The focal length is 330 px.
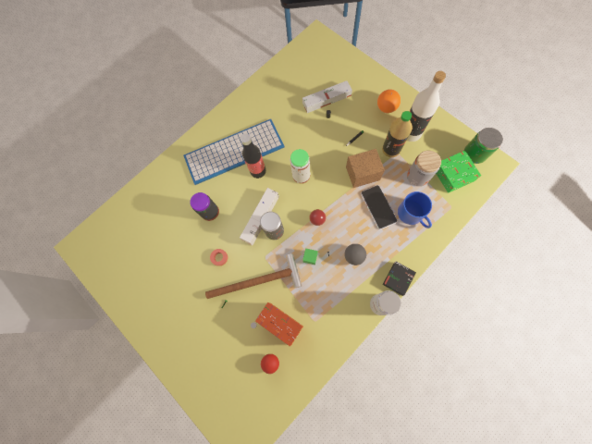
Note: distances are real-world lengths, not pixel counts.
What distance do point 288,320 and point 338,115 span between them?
776 mm

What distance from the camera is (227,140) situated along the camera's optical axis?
1241 millimetres

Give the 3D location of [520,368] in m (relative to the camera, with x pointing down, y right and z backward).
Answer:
(0.696, 1.065, -1.574)

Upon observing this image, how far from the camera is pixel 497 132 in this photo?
42.71 inches

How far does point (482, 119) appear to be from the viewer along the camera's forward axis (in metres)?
1.953

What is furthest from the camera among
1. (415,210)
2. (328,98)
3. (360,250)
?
(328,98)

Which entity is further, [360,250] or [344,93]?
[344,93]

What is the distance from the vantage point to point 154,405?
161.9 centimetres

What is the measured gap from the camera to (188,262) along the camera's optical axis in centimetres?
113.5

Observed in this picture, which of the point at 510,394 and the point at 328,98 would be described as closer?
the point at 328,98

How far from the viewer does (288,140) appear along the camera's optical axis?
4.088 feet

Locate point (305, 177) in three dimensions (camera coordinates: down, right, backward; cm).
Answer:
(-15.5, 3.3, -114.3)

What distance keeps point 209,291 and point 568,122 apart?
7.182 ft

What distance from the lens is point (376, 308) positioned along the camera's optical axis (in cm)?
95.6

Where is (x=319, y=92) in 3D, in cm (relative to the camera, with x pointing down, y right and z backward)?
(-48.8, 8.9, -125.3)

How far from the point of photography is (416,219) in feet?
3.503

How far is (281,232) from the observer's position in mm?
1103

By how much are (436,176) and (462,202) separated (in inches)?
4.97

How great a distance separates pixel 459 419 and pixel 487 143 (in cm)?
125.7

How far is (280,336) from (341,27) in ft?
6.791

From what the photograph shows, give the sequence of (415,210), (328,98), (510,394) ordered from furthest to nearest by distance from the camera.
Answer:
1. (510,394)
2. (328,98)
3. (415,210)

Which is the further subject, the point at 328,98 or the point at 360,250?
the point at 328,98

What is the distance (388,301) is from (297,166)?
1.614ft
